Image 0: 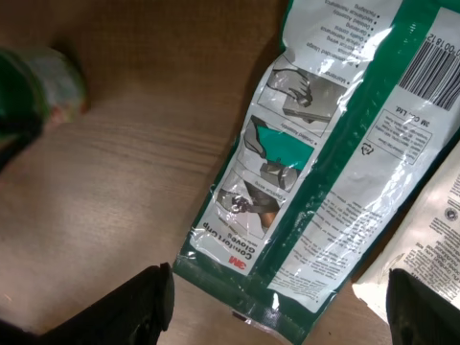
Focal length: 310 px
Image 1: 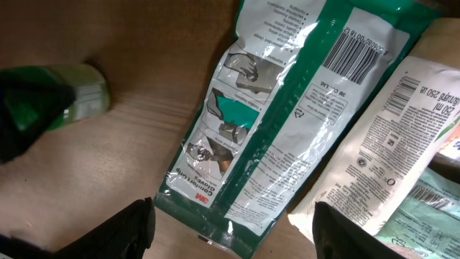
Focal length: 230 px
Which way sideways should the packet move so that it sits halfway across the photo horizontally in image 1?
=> Left.
